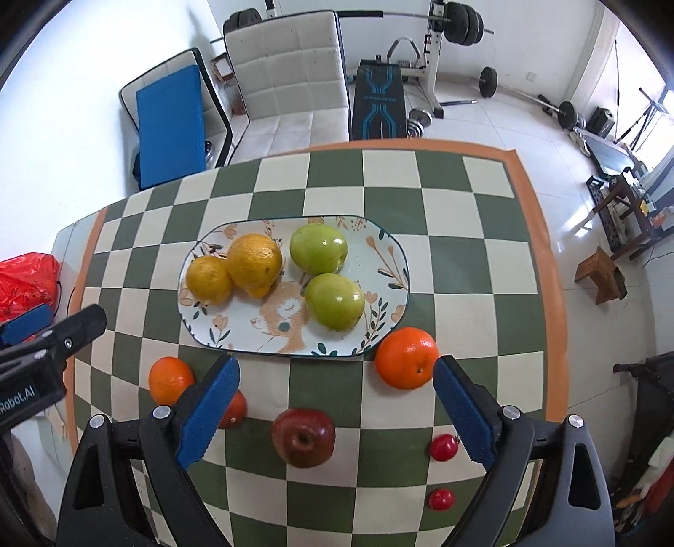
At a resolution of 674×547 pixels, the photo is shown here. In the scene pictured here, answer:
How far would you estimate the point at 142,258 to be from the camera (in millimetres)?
344

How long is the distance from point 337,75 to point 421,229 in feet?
2.495

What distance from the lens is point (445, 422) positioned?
0.775 feet

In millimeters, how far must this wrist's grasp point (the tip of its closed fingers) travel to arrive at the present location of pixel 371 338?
127

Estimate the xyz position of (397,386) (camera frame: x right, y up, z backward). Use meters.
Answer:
(0.058, -0.092, -0.220)

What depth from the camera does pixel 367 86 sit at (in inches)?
47.25

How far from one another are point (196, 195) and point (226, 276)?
0.203 metres

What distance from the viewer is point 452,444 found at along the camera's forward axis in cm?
21.0

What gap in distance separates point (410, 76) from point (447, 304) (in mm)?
1977

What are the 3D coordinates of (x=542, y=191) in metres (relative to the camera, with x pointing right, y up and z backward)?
(1.242, 0.564, -1.102)

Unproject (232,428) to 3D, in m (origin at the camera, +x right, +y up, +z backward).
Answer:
(-0.120, -0.168, -0.255)

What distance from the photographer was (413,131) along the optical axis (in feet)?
3.867

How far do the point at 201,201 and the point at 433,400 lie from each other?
0.425 metres

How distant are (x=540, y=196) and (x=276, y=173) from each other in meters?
1.519

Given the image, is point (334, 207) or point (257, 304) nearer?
point (257, 304)

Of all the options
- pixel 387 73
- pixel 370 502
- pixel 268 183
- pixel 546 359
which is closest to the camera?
pixel 370 502

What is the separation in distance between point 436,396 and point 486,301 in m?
0.125

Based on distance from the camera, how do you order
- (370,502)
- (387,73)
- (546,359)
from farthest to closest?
(387,73) > (546,359) > (370,502)

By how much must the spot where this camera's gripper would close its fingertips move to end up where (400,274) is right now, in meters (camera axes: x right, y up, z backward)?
(0.068, 0.049, -0.137)

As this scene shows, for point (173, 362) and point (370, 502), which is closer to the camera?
point (370, 502)

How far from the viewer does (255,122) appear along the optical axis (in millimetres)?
843

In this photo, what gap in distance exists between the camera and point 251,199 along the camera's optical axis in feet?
1.139

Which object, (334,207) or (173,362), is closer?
(173,362)

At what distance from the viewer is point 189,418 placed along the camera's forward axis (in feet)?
0.224

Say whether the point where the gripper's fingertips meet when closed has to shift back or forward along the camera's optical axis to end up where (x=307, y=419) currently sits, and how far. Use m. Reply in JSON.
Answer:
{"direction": "forward", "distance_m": 0.082}

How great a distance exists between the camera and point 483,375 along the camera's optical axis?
24.6 cm

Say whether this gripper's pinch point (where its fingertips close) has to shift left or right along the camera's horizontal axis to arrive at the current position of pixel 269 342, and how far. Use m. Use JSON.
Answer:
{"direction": "left", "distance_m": 0.070}
